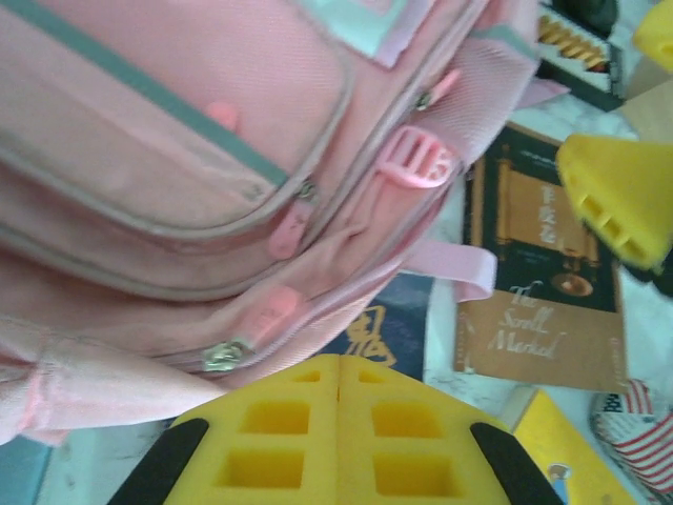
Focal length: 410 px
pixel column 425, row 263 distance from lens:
25.2 centimetres.
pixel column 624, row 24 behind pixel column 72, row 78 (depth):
30.7 centimetres.
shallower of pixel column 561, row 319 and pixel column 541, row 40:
Pixel column 561, row 319.
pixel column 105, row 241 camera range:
16.9 centimetres.
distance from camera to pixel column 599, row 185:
17.1 centimetres.
